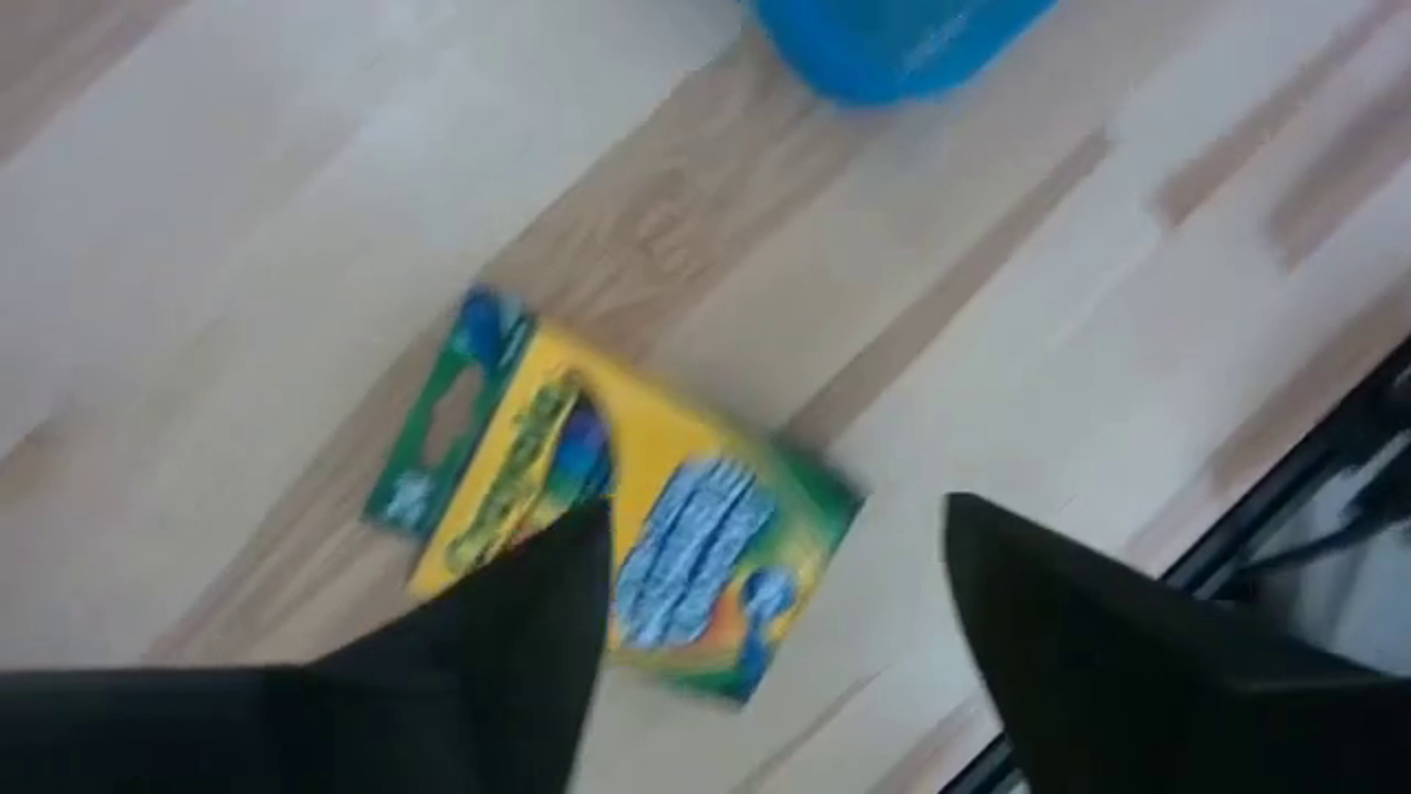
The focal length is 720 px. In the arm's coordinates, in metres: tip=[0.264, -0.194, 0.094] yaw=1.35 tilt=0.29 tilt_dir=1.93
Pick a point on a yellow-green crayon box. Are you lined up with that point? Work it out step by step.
Yellow-green crayon box: pixel (733, 510)
Spot straight below the gripper: (680, 425)
Gap right in the picture ≈ 0.013 m
Gap up in the picture ≈ -0.023 m
Picture right, in the arm's axes = (cos(yaw), sin(yaw)) = (cos(1.35), sin(1.35)) = (0.219, 0.976)
Picture up, in the arm's axes = (-sin(yaw), cos(yaw)) = (-0.976, 0.219)
Move = gap right × picture right + gap up × picture up = 0.013 × (0.219, 0.976) + (-0.023) × (-0.976, 0.219) = (0.025, 0.008) m
Goal = tip + move = (0.264, -0.194) + (0.025, 0.008) = (0.289, -0.186) m
Distance to move = √(0.025² + 0.008²) = 0.026 m
Lined up (within 0.02 m)? 0.026 ≥ 0.02, so no
